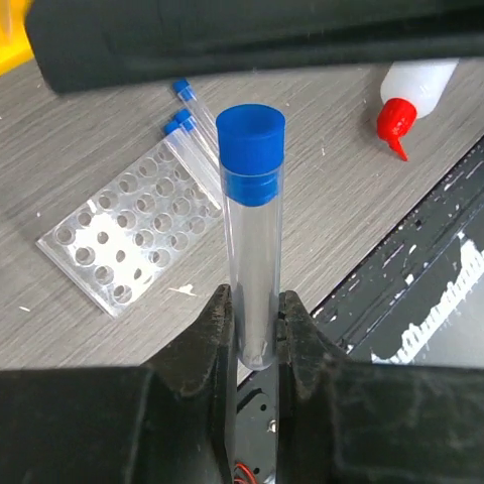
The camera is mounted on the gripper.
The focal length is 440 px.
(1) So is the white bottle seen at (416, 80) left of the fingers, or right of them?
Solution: That's right.
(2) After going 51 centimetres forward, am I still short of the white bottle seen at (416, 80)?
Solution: No.
